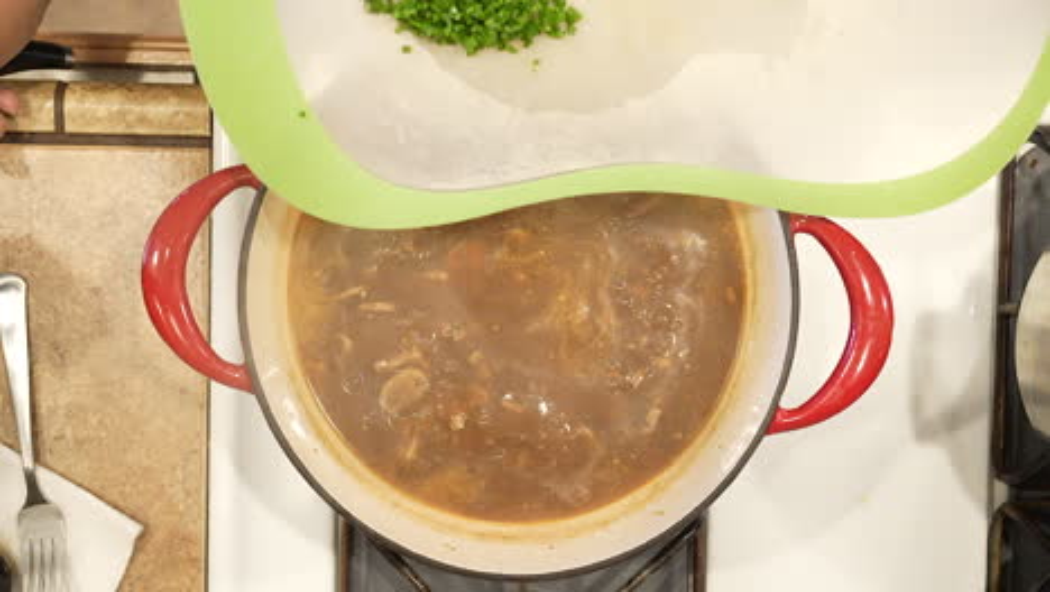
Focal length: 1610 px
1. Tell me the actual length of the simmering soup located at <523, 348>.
216 mm
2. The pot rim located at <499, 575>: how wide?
240 mm
